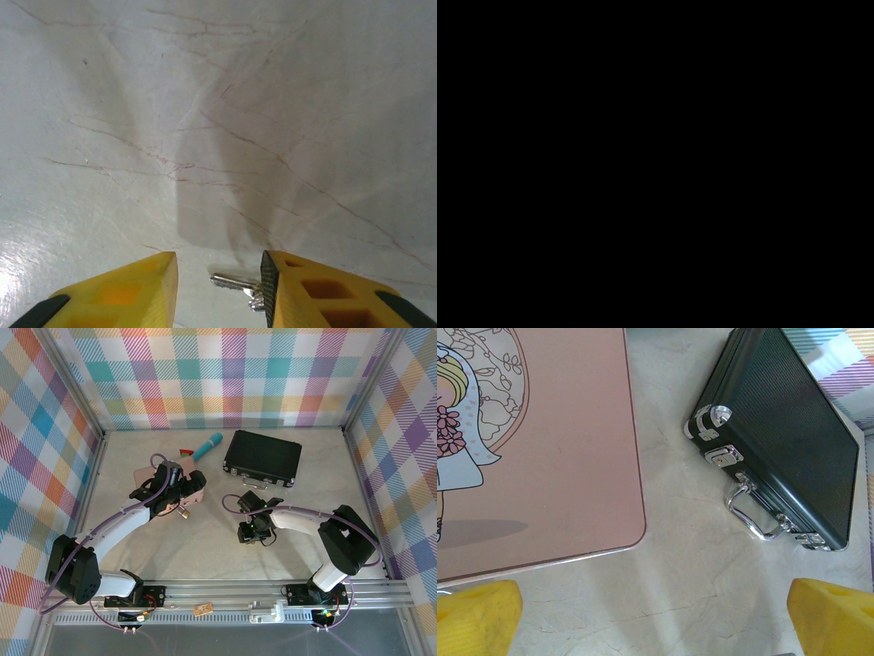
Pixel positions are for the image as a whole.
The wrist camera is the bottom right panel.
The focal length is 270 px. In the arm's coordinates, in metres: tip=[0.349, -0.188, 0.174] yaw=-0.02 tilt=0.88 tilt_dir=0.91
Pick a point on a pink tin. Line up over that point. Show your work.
Pink tin: at (539, 444)
Going straight down, the gripper lands at: (540, 570)
Error right in the image ≈ -0.027 m
Error up in the image ≈ 0.071 m
Image right, in the arm's axes = (cos(yaw), sin(yaw)) = (cos(-0.02), sin(-0.02)) = (1.000, -0.020)
Image up, in the arm's axes = (-sin(yaw), cos(yaw)) = (0.020, 1.000)
Move = error right * image right + error up * image up = -0.027 * (1.000, -0.020) + 0.071 * (0.020, 1.000) = (-0.026, 0.072) m
New position = tip + move = (0.349, -0.188) + (-0.026, 0.072) = (0.323, -0.116) m
Length of the move = sqrt((-0.026)^2 + 0.072^2) = 0.077 m
Lined up already (within 0.02 m)? 0.077 >= 0.02, so no
